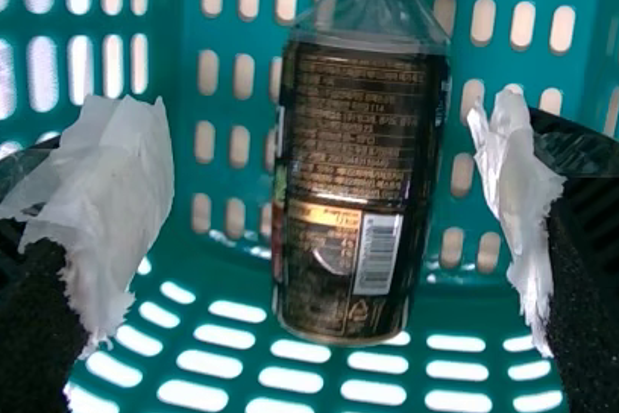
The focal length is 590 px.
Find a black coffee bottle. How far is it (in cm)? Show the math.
Position in the image: (357, 154)
Opposite edges: (277, 122), (437, 138)
Size in the image = √((437 − 277)² + (138 − 122)²) = 161 px
Actual size ≈ 5.9 cm
Distance = focal length × actual size / size in the image = 590 × 5.9 / 161 = 21.6 cm
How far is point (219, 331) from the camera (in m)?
0.26
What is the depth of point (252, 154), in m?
0.29
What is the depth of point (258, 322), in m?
0.27
